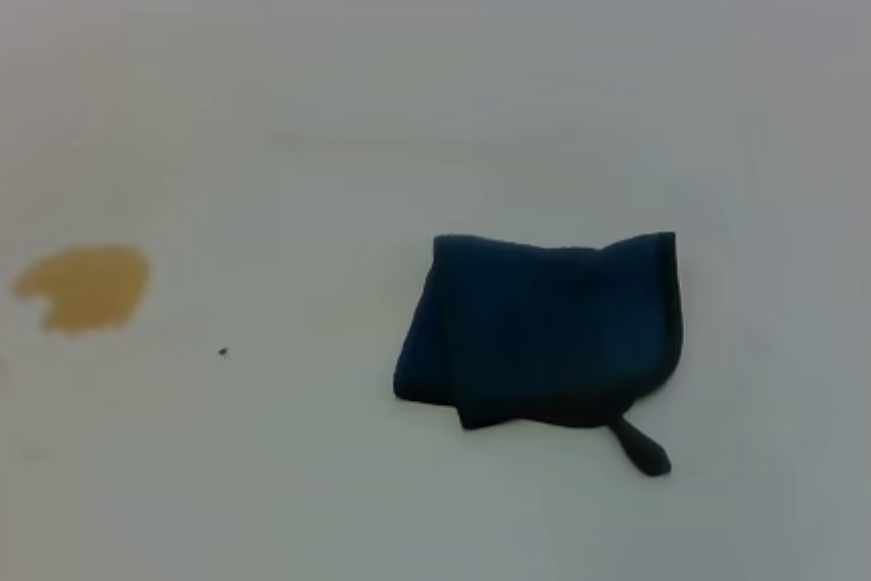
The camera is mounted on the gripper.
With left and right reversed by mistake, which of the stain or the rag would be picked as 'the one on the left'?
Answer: the rag
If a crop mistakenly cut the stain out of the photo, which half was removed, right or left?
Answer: left
